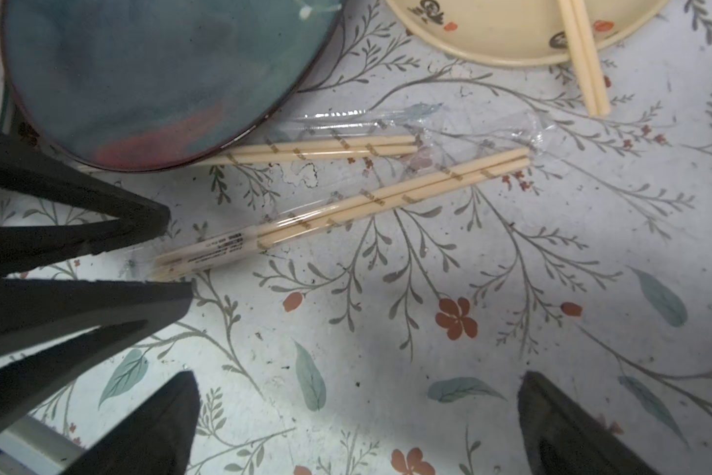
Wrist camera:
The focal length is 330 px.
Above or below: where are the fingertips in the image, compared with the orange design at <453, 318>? Below.
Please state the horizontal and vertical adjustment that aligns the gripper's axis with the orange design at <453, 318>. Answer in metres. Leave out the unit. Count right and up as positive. 0.042, -0.022
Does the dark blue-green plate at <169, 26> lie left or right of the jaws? left
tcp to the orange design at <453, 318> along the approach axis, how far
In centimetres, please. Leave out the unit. 5.0
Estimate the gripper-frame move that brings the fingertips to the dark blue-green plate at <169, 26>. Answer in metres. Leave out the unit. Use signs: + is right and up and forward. -0.116, 0.090, 0.156
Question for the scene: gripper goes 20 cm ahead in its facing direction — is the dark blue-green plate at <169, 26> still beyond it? No.
